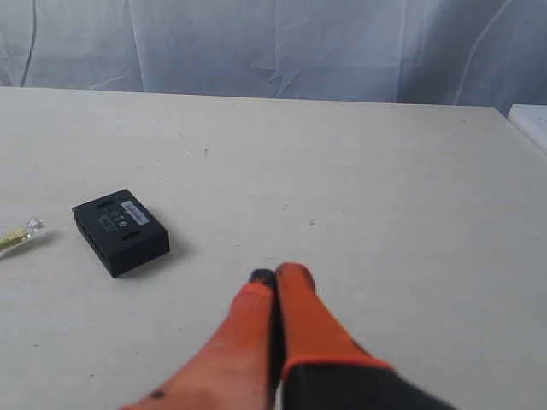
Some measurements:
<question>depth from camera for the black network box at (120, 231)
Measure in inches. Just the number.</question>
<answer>14.4</answer>
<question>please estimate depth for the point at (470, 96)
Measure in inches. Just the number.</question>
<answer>31.9</answer>
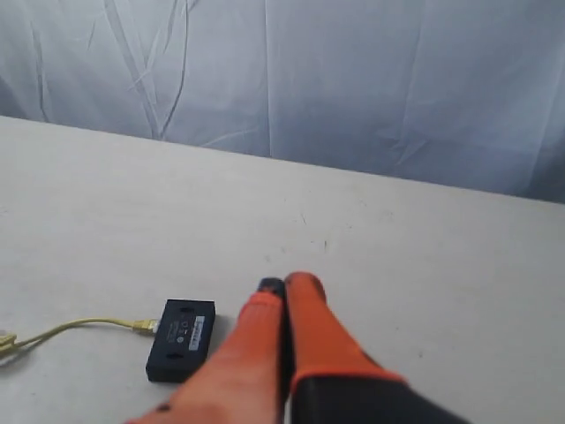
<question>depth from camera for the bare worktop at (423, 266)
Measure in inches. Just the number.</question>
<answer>22.6</answer>
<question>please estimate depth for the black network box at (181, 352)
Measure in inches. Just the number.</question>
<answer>17.2</answer>
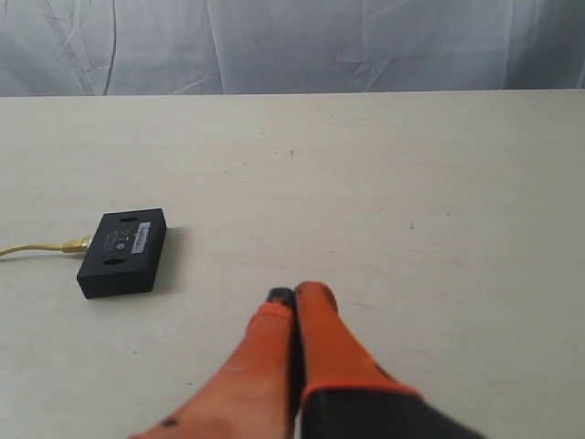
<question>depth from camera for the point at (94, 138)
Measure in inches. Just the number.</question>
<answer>24.0</answer>
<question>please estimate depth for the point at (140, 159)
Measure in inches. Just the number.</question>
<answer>21.8</answer>
